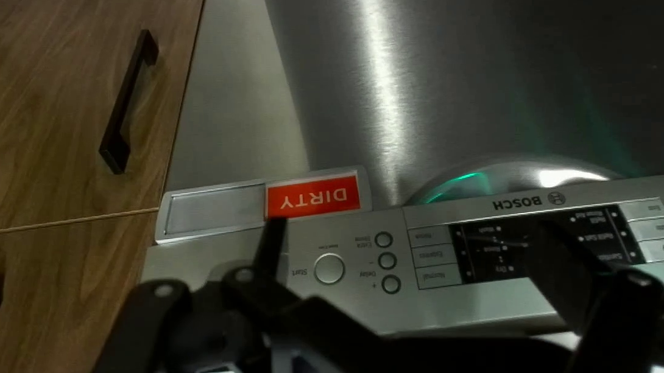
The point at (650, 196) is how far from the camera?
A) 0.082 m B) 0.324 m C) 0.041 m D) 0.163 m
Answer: B
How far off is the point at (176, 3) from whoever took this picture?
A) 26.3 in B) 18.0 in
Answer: A
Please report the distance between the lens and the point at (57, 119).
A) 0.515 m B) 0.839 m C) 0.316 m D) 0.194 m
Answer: A
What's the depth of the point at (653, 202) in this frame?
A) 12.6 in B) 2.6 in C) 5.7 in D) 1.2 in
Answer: A
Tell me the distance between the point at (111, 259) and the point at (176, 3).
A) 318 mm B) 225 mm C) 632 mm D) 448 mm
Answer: D
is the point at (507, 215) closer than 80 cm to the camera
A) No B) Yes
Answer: B
